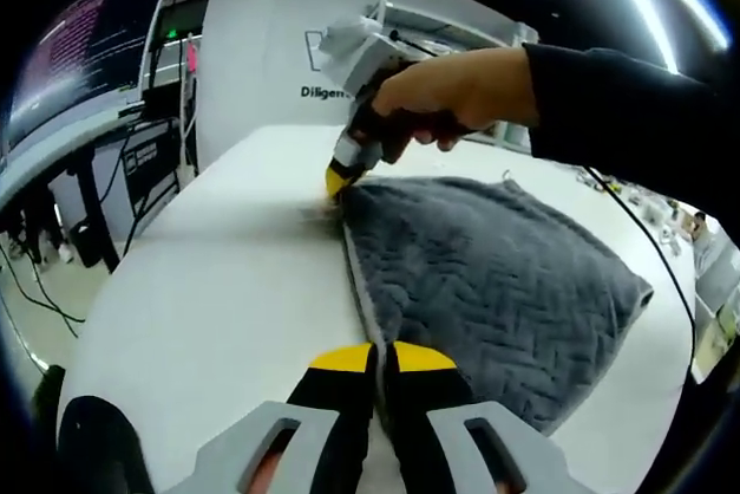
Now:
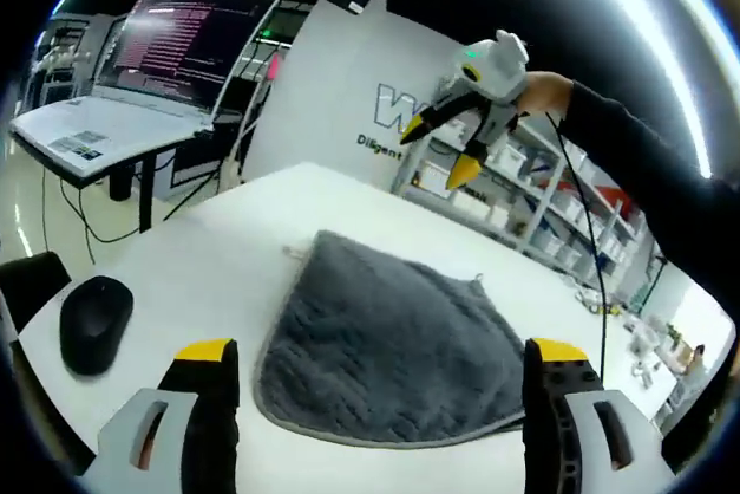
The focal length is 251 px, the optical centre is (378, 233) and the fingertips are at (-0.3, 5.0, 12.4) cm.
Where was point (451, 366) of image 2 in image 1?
[565, 277]
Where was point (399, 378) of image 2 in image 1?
[540, 317]
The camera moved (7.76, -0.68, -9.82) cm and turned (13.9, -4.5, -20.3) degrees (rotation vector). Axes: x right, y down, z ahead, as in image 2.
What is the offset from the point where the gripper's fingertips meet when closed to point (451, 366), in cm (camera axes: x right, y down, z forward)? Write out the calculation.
Match in image 1: (565, 277)
Lens distortion: too large to triangulate
Depth ≈ 25.5 cm
Right of the camera ≈ 8.5 cm
Down from the camera ≈ 15.6 cm
Offset = (right, down, depth) - fingertips = (8.5, 15.6, 25.5) - (-0.3, 5.0, 12.4) = (8.8, 10.6, 13.1) cm
Between the fingers? no
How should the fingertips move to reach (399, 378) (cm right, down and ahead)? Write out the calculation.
Match in image 1: (540, 317)
Lens distortion: too large to triangulate
Depth ≈ 21.5 cm
Right of the camera ≈ 2.0 cm
Down from the camera ≈ 14.2 cm
Offset = (right, down, depth) - fingertips = (2.0, 14.2, 21.5) - (-0.3, 5.0, 12.4) = (2.3, 9.2, 9.1) cm
Between the fingers? no
